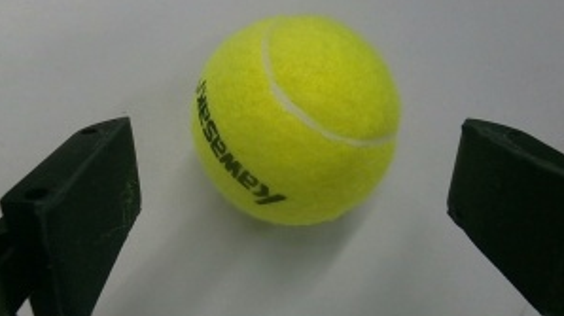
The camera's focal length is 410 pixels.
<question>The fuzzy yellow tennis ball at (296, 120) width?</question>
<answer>around 2.4 inches</answer>
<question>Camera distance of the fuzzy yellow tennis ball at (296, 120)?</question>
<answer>around 4.2 inches</answer>
